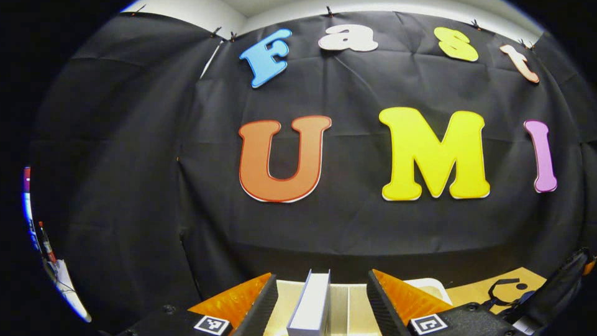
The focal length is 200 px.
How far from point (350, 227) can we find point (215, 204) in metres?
0.443

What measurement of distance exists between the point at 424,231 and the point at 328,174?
0.332m

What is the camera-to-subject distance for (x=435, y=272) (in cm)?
39.7

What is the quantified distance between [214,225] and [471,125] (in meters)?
0.939

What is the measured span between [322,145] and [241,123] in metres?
0.300

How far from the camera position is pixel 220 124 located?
26.81 inches

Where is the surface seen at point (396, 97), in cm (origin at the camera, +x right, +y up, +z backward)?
(29.7, 26.2, -53.0)

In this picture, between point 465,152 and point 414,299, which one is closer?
point 414,299

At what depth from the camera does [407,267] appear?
1.394 ft

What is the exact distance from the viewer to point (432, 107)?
482 mm

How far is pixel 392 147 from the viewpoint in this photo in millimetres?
512

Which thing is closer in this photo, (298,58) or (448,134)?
(448,134)

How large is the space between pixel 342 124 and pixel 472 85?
0.525 metres

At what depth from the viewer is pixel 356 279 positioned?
0.465 m

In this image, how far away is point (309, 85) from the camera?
2.058 feet

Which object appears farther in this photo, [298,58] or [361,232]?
[298,58]

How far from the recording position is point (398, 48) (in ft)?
1.811

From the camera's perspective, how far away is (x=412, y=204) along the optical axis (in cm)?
46.4

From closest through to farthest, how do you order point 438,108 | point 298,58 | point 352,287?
point 352,287, point 438,108, point 298,58

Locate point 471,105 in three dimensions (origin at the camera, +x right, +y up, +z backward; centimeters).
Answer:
(54.6, 26.1, -42.9)

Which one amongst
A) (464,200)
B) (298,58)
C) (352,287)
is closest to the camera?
(352,287)

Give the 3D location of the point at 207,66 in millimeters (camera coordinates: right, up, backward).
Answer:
(-473, 585, -791)

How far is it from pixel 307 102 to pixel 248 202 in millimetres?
405
